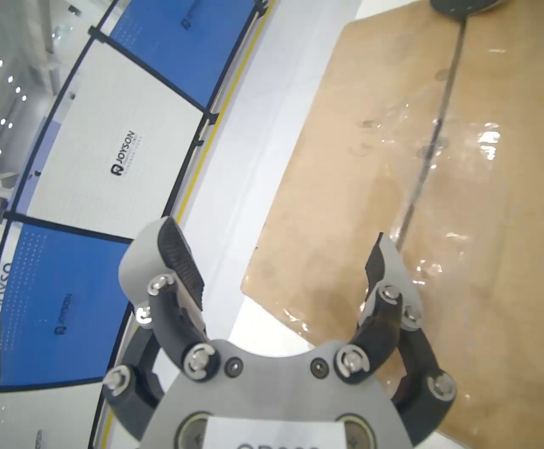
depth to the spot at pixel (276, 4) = 2.17 meters
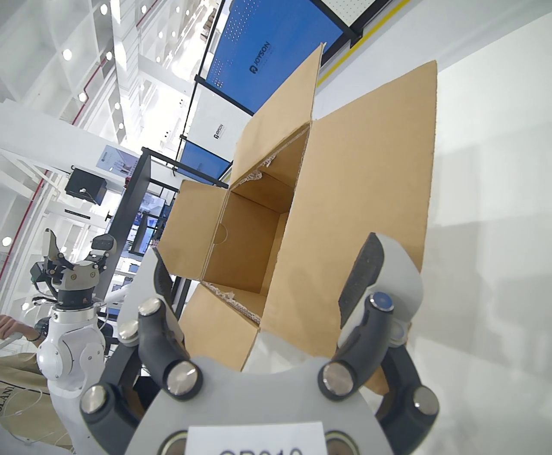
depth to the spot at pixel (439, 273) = 0.22 meters
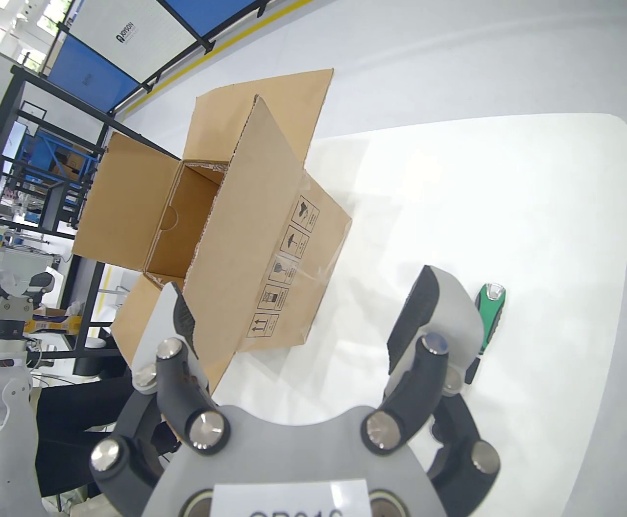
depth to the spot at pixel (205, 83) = 2.30 meters
